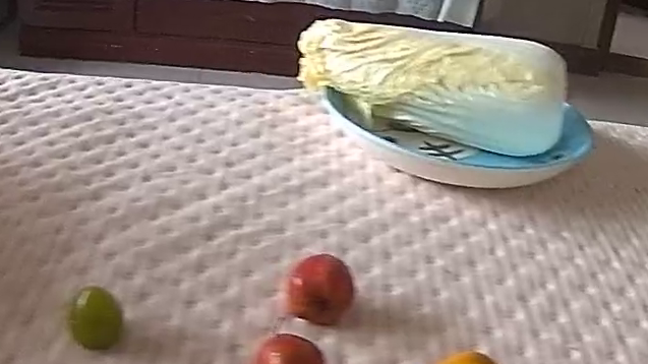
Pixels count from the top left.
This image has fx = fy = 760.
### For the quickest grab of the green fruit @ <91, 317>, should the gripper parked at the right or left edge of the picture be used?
left

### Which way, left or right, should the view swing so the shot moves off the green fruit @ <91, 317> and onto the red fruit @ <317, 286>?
right

